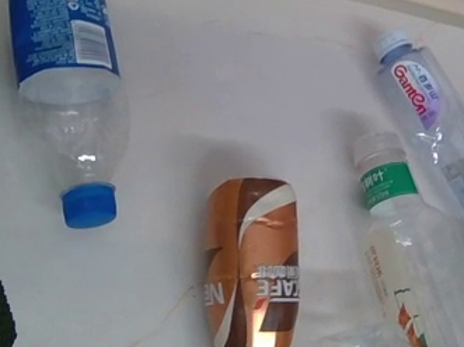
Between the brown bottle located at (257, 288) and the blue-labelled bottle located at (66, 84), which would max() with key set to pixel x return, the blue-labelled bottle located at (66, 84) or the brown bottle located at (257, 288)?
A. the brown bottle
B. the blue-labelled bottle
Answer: A
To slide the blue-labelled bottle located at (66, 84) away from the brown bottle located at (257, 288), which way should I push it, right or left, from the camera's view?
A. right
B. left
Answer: B
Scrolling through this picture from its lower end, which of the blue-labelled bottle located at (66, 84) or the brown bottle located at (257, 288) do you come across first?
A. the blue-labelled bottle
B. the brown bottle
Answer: B
